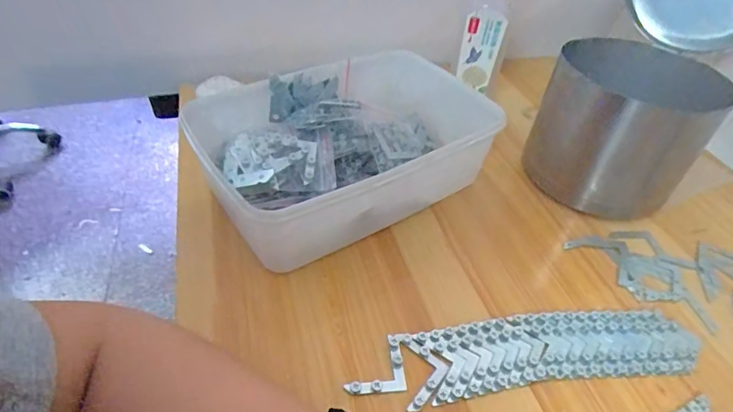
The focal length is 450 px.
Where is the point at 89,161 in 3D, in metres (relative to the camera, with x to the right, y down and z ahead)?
(-1.001, -0.160, 1.633)

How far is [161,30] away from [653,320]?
0.510 metres

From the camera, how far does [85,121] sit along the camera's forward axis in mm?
1783

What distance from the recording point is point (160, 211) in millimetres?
1452

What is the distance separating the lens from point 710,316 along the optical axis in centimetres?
36.4

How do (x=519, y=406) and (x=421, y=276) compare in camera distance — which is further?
(x=421, y=276)

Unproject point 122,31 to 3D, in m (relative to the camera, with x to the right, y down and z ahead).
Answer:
(-0.247, -0.176, 0.457)

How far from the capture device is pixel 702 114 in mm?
374

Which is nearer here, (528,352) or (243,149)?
(528,352)

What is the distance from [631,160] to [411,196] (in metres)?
0.205

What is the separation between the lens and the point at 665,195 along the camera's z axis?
0.426m

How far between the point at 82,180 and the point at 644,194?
1.750 metres

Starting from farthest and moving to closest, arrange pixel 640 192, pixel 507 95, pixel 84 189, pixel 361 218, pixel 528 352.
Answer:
pixel 84 189 > pixel 507 95 > pixel 640 192 > pixel 361 218 > pixel 528 352

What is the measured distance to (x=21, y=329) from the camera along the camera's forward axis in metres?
0.226

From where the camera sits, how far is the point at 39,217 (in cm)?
143.4

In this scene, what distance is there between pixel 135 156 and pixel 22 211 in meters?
0.401

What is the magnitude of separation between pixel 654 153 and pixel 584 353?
193mm

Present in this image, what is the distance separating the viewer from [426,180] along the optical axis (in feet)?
1.280

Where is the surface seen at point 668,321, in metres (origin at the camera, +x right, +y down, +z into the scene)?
(0.239, 0.092, 0.356)

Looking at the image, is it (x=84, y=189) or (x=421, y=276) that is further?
(x=84, y=189)

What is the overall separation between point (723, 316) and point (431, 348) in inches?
9.59

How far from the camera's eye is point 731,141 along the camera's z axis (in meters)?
0.530

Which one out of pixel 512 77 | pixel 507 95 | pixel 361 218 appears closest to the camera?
pixel 361 218
